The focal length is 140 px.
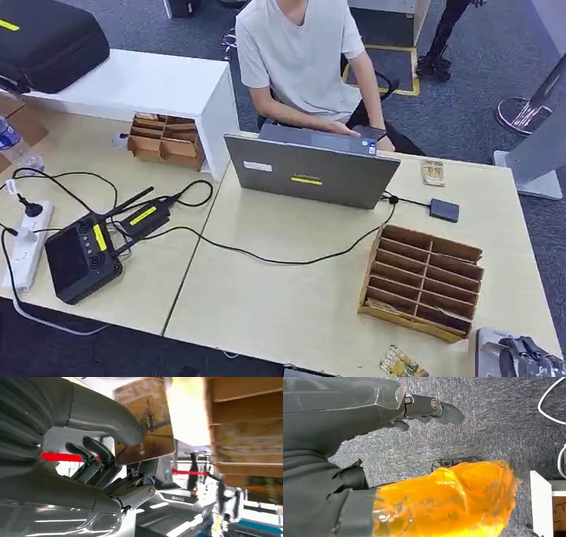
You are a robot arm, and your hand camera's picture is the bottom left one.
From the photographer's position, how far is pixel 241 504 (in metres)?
1.723

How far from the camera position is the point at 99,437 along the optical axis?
386.6cm

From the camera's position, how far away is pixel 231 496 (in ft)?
5.481

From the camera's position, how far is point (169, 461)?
1.506 metres
